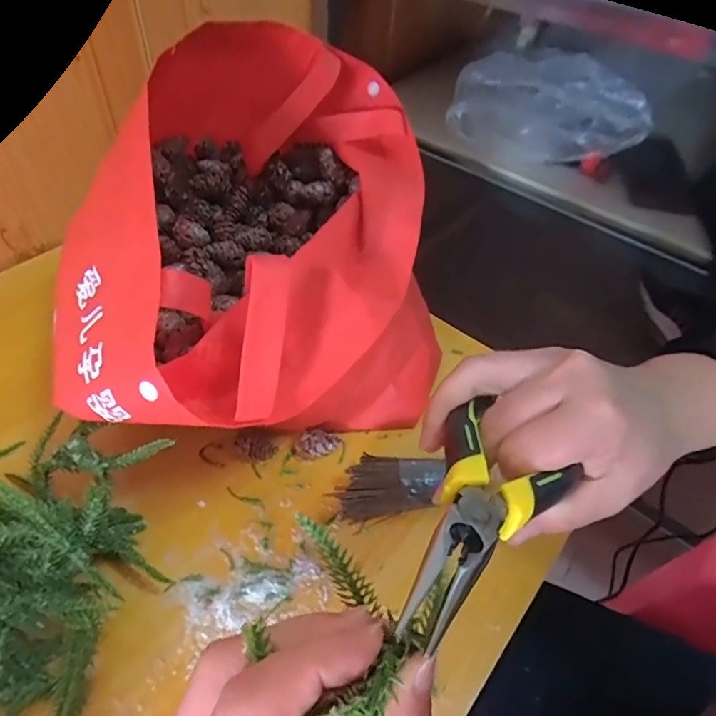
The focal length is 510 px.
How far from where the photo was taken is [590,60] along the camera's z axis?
1.842 ft

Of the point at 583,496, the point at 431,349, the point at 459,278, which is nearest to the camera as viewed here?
the point at 583,496

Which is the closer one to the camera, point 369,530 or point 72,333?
point 72,333

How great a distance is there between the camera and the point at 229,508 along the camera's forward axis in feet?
1.261

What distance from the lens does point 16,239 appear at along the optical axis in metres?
0.550

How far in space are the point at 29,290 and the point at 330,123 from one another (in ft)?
1.084

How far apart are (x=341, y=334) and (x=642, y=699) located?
381 mm

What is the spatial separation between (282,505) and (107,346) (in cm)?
17.8

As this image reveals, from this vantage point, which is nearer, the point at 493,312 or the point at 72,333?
the point at 72,333

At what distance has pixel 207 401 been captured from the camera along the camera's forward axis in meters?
0.329

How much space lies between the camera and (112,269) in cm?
31.5

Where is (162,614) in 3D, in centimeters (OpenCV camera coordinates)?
(-12.9, 17.0, 33.2)

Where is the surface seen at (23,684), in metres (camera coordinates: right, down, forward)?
(-0.197, 0.192, 0.293)

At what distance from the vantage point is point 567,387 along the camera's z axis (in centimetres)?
21.7

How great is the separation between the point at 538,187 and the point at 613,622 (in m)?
0.487

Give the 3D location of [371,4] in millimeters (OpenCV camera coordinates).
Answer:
(21, -529, 775)

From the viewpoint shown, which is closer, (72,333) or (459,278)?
(72,333)

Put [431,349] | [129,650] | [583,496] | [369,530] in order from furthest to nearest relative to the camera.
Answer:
1. [431,349]
2. [369,530]
3. [129,650]
4. [583,496]

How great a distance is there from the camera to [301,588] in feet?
1.149

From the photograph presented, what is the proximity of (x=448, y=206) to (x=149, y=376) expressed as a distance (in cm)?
63.9

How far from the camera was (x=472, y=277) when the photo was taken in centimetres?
95.8

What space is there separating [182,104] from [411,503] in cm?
43.6

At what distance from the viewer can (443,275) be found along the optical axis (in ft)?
3.324
